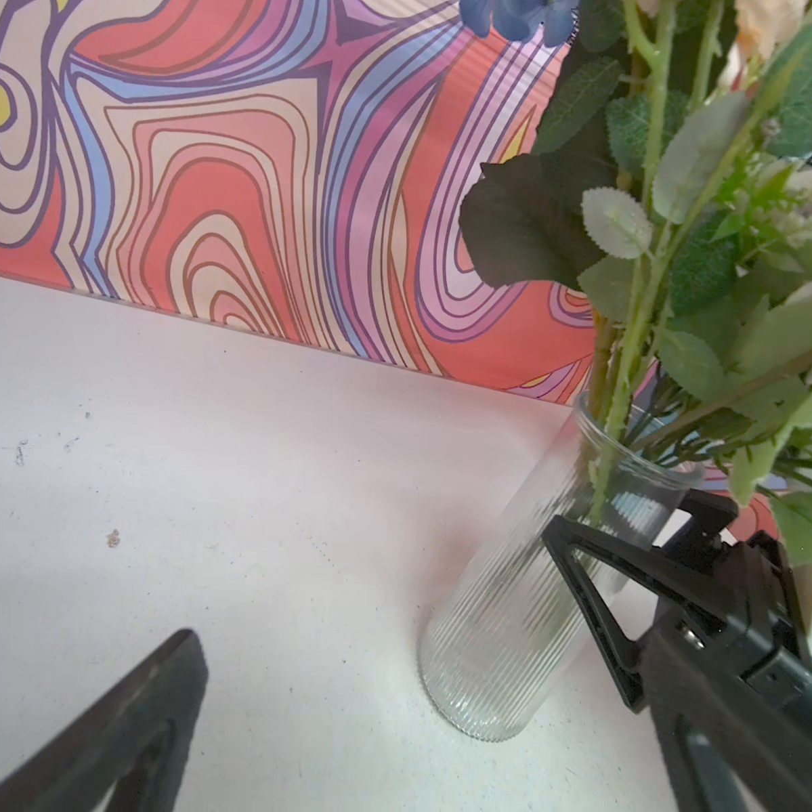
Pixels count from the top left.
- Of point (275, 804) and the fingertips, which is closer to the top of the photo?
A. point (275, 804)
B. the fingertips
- B.
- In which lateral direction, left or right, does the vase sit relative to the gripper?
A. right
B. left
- A.
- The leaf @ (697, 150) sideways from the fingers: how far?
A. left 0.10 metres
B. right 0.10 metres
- B.
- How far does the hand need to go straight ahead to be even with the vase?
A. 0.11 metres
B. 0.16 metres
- A.
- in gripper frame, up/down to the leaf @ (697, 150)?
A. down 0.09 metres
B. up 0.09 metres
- B.
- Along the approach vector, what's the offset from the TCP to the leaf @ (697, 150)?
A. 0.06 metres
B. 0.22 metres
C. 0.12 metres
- C.
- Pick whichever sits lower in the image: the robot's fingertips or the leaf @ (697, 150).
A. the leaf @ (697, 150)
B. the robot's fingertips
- B.
